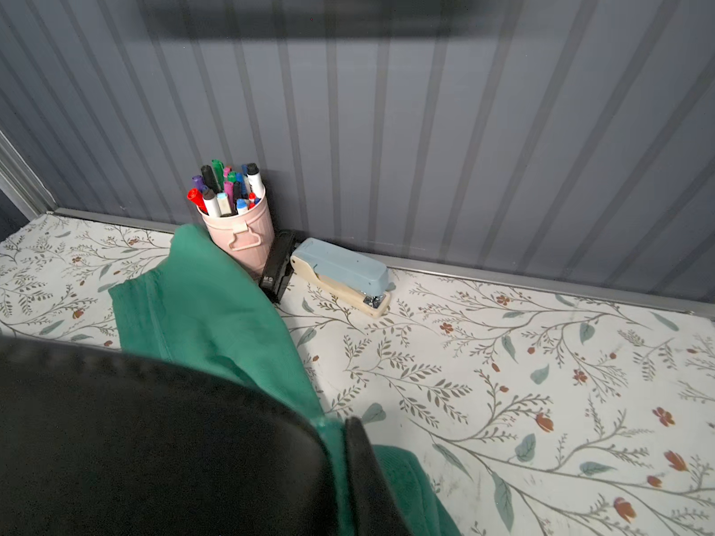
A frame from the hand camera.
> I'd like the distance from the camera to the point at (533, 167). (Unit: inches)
14.8 in
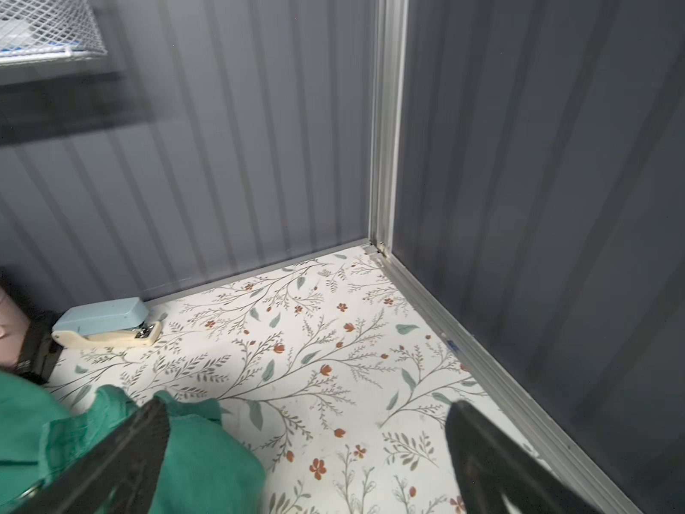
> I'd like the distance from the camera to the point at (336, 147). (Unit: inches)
20.5 in
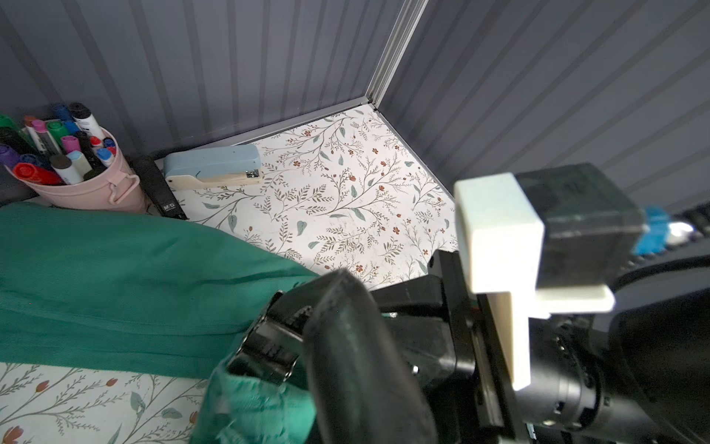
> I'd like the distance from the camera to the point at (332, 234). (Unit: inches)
19.4 in
